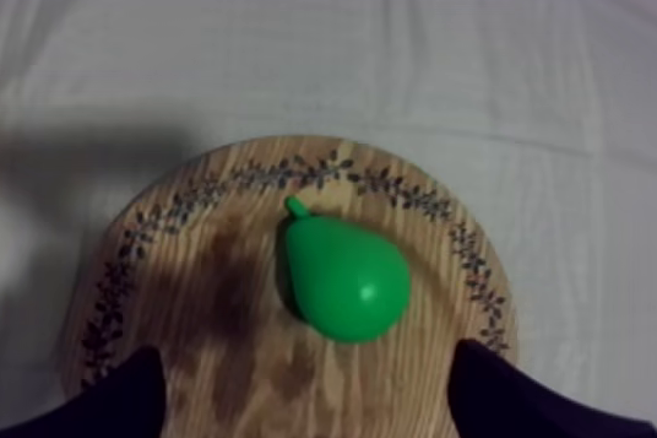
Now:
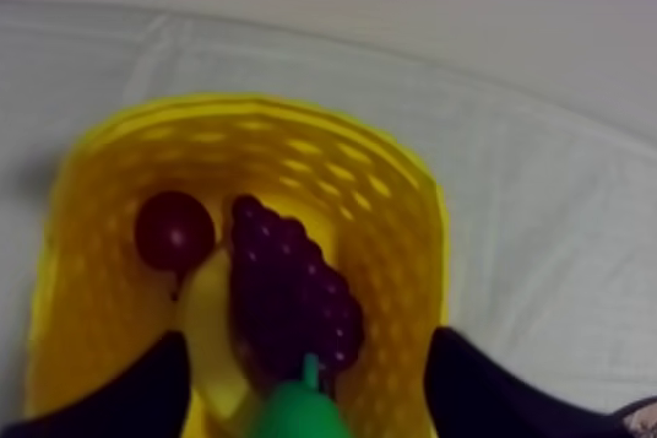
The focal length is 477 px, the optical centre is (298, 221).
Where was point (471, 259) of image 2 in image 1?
[11, 41]
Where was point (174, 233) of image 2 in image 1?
out of view
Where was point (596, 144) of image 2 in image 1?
out of view
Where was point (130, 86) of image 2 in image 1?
out of view
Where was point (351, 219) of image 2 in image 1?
out of view
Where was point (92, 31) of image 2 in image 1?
out of view
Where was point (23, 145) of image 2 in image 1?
out of view
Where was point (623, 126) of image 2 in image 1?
out of view
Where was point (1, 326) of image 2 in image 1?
out of view
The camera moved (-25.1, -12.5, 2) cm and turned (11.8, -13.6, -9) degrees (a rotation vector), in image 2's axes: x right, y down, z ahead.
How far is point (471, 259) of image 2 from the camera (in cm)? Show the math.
In image 1: (11, 41)
Lens distortion: too large to triangulate
Depth by eye: about 33.9 cm
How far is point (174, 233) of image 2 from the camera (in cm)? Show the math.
In image 1: out of view, so can't triangulate
Depth by eye: about 28.8 cm
